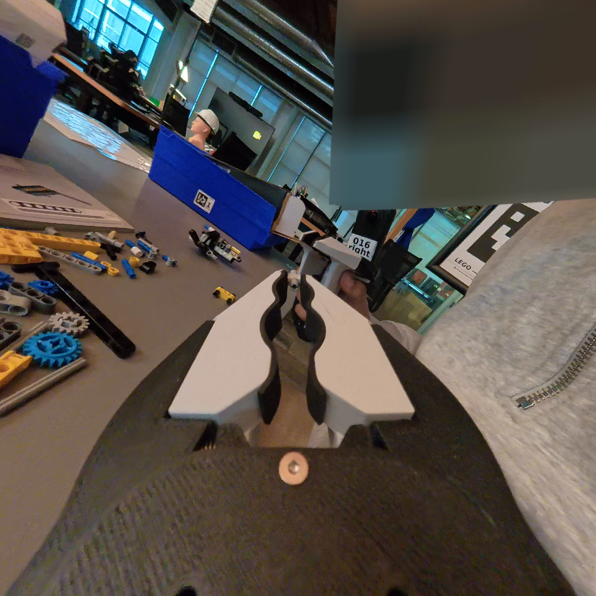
<question>Tell me how far into the scene point (546, 387) sits, measured from the camera.</question>
<answer>14.8 cm.</answer>
<question>As seen in the photo, which lies farther from the camera: point (550, 544) or point (152, 104)?</question>
<answer>Point (152, 104).</answer>
<question>With point (411, 391) as zero, what's the depth of point (402, 242)?</question>
<answer>255.0 cm.</answer>
<question>Check the photo: how much farther is point (558, 213) than point (264, 364)?</question>
<answer>13.6 cm.</answer>
<question>Between point (558, 213) and point (402, 242), what's the distance?</question>
<answer>260.9 cm.</answer>
